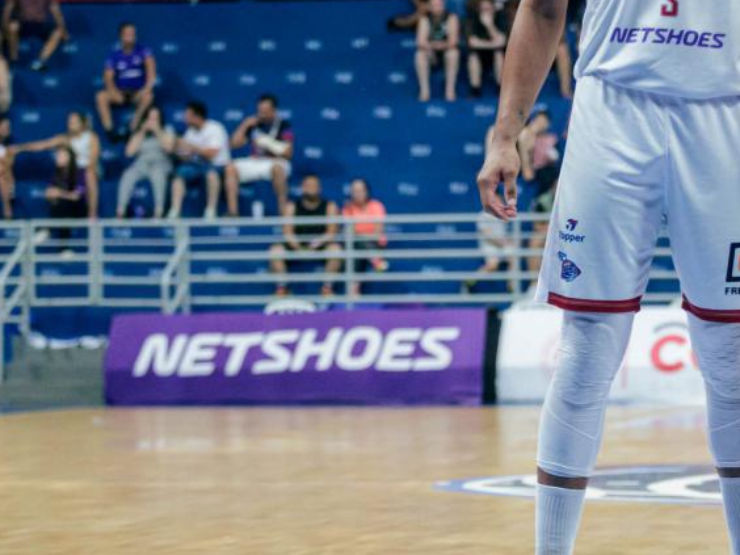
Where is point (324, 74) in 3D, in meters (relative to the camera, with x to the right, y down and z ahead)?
(-0.56, -2.52, 25.17)

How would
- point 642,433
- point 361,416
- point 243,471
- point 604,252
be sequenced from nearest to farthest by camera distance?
point 604,252
point 243,471
point 642,433
point 361,416

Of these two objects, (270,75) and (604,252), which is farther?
(270,75)

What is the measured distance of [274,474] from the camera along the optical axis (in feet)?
36.9

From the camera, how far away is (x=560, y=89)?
76.9ft

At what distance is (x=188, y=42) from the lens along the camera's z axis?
25.8 meters

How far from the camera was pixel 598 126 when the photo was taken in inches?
210

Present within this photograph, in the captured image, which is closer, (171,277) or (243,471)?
(243,471)

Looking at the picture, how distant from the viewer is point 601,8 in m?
5.43

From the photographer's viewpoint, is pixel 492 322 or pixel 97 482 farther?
pixel 492 322

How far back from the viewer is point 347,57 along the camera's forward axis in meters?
25.3

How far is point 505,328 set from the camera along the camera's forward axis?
63.5 ft

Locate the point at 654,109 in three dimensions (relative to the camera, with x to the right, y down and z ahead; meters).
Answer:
(0.75, -0.44, 5.31)

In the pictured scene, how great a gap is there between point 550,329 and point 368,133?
576 centimetres

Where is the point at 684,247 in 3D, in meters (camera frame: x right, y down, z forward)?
(0.83, -0.08, 5.31)

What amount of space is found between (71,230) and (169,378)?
10.4 ft

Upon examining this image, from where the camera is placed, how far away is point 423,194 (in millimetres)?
23445

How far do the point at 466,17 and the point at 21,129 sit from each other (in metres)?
5.53

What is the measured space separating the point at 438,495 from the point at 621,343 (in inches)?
172

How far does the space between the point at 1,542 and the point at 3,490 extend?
8.34ft

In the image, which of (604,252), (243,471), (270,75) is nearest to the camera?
(604,252)

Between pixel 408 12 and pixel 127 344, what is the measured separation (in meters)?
7.07

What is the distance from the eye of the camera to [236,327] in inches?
794
